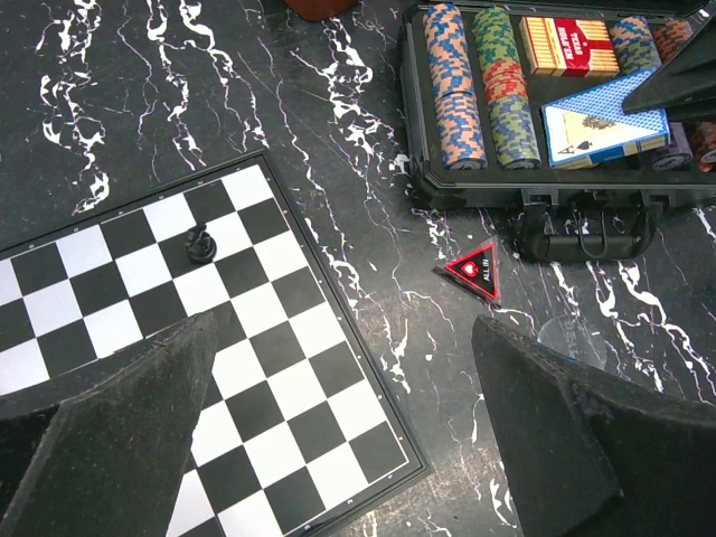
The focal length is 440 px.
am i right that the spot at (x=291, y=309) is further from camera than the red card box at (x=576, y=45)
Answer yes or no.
no
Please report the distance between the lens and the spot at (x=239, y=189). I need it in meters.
about 0.391 meters
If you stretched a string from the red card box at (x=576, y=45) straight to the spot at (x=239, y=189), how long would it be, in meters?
about 0.366 meters
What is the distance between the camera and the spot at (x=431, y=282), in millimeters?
about 408 millimeters
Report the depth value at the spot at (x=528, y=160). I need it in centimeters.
about 38.3 centimeters
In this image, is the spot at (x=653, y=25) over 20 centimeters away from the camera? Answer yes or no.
yes
